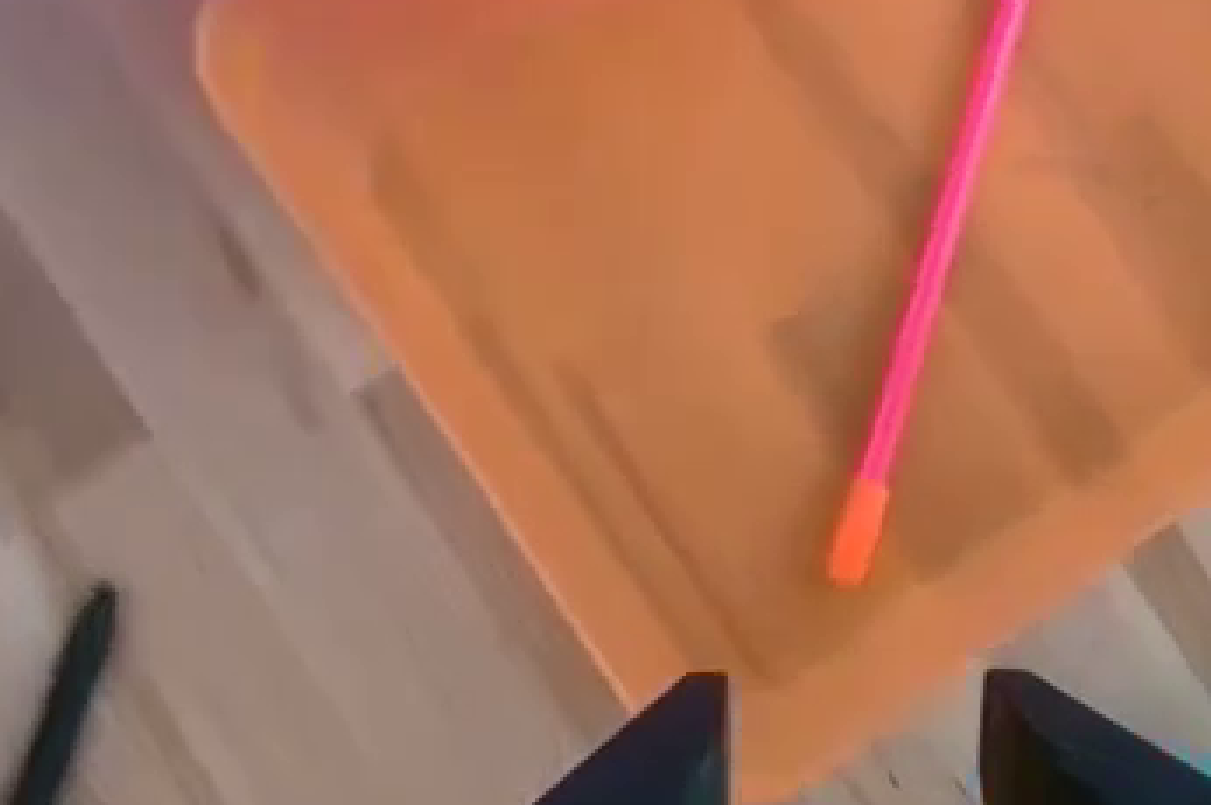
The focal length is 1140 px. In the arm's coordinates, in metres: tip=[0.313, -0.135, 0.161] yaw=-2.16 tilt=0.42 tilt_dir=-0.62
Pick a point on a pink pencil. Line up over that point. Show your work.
Pink pencil: pixel (946, 243)
Going straight down, the gripper lands at: (797, 645)
Gap right in the picture ≈ 0.036 m
Gap up in the picture ≈ 0.100 m
Picture right, in the arm's axes = (cos(yaw), sin(yaw)) = (cos(-2.16), sin(-2.16)) = (-0.556, -0.831)
Picture up, in the arm's axes = (-sin(yaw), cos(yaw)) = (0.831, -0.556)
Move = gap right * picture right + gap up * picture up = 0.036 * (-0.556, -0.831) + 0.100 * (0.831, -0.556) = (0.063, -0.086) m
Target = tip + move = (0.313, -0.135) + (0.063, -0.086) = (0.376, -0.221) m
Distance to move = sqrt(0.063^2 + (-0.086)^2) = 0.107 m
Lined up to begin with (within 0.02 m)? 0.107 >= 0.02, so no
